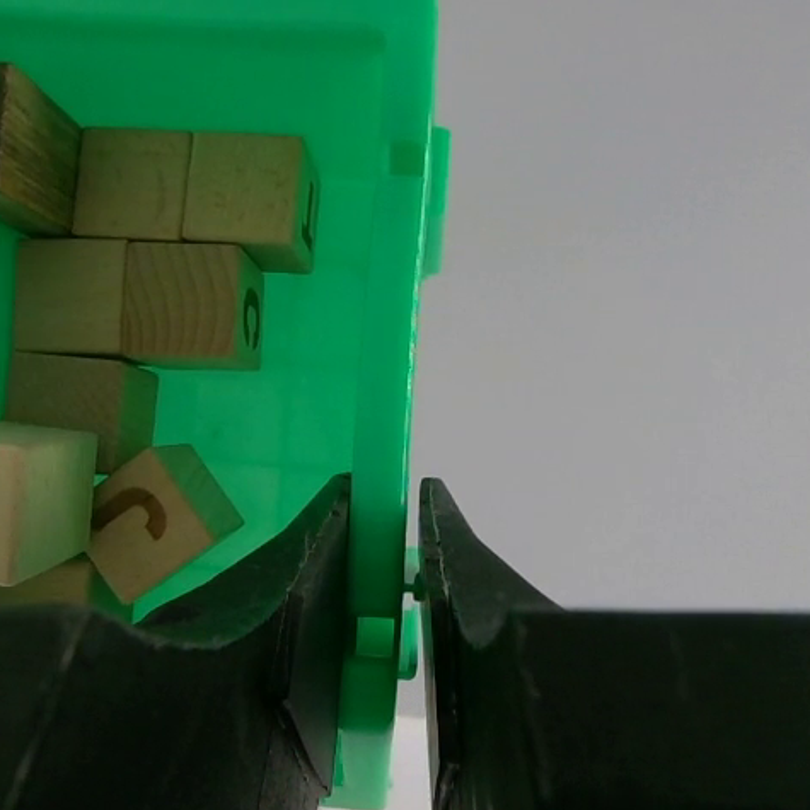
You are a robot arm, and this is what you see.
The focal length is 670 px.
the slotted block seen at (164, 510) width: 1.4 inches.
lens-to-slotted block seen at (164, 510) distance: 6.5 inches.
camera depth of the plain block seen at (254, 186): 6.6 inches.
